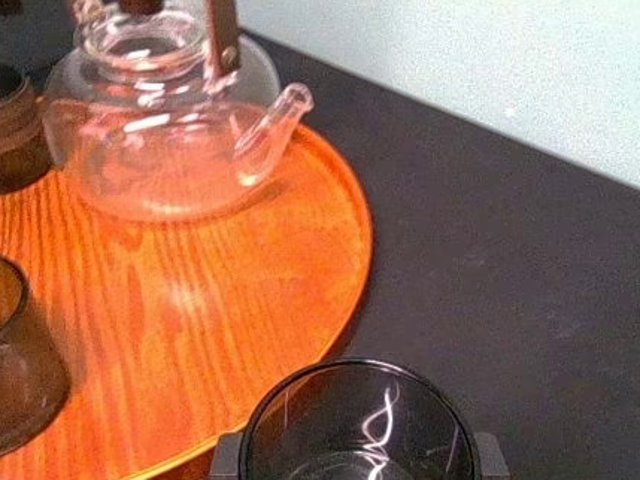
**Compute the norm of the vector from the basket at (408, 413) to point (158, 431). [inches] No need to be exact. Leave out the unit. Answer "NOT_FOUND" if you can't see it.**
NOT_FOUND

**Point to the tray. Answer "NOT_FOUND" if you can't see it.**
(200, 285)

